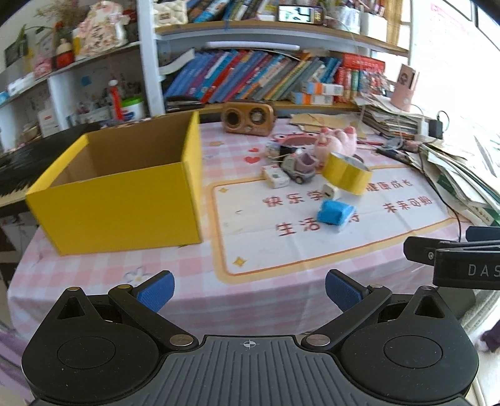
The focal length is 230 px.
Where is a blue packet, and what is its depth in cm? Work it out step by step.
Pixel: (336, 215)
Opposite edges: (332, 225), (339, 200)
Size in pixels = √((339 - 332)² + (225 - 200)²) = 26 px
True size ≈ 3.7 cm
Distance = focal length · true size / size in pixels = 230 · 3.7 / 26 = 32.7 cm
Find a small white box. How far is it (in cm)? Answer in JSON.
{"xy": [275, 176], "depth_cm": 39.6}
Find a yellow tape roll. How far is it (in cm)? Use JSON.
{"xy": [345, 176], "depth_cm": 34.4}
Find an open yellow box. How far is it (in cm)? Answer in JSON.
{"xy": [125, 200], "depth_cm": 22.8}
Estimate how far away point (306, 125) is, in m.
0.647
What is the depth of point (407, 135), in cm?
59.5
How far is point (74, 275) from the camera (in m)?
0.246
